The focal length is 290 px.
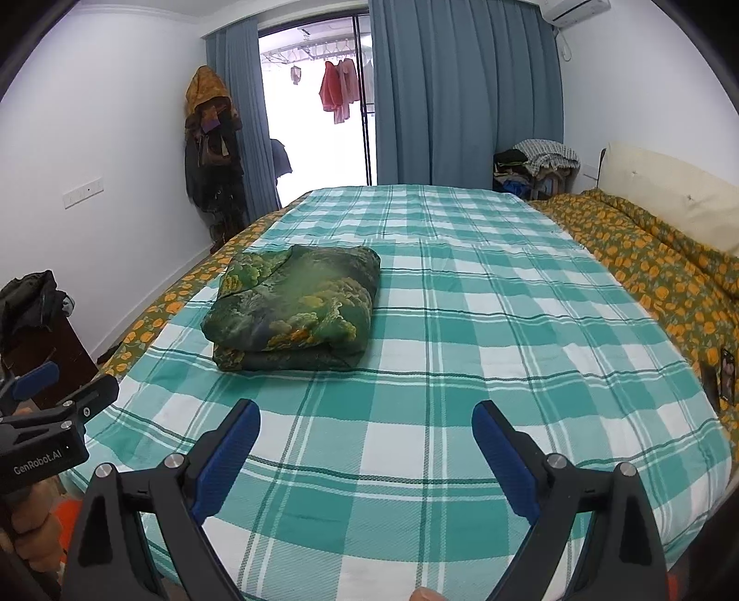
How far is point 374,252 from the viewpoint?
73.2 centimetres

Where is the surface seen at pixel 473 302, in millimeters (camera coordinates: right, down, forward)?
(245, -37, 592)

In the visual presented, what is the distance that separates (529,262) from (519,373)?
0.46 meters

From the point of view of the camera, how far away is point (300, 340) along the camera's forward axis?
1.377 ft

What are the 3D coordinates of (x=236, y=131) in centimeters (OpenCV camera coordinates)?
(-98.5, -145.7, 166.1)

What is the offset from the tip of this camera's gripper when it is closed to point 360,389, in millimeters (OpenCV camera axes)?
(-4, 74, 302)

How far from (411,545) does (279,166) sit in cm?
292.4

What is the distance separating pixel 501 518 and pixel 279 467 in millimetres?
291

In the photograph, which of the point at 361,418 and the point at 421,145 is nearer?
the point at 361,418

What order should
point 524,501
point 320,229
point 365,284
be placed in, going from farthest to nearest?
point 320,229, point 365,284, point 524,501

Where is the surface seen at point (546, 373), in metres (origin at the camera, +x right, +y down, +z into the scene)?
(0.327, 0.097, 0.416)

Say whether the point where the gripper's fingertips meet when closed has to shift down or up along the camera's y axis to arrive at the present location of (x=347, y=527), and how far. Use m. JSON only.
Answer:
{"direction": "down", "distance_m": 0.203}

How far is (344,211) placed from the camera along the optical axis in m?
1.14

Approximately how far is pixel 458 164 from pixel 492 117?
565 millimetres

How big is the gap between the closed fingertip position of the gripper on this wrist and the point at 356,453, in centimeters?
25.5

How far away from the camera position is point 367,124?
207.3cm

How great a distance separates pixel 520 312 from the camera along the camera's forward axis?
0.55m

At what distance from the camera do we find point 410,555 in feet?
0.74

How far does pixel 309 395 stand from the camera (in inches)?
16.72

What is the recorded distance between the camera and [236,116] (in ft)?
5.14

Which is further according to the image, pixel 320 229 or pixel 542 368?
pixel 320 229

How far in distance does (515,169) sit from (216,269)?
234.2cm

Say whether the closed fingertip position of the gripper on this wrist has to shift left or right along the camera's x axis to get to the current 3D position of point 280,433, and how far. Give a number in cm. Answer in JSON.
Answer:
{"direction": "left", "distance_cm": 12.0}

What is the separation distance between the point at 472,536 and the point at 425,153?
2458 mm

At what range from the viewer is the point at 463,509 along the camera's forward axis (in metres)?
0.26

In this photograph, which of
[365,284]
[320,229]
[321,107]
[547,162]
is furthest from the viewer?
[321,107]

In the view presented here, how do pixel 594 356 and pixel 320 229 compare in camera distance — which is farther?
pixel 320 229
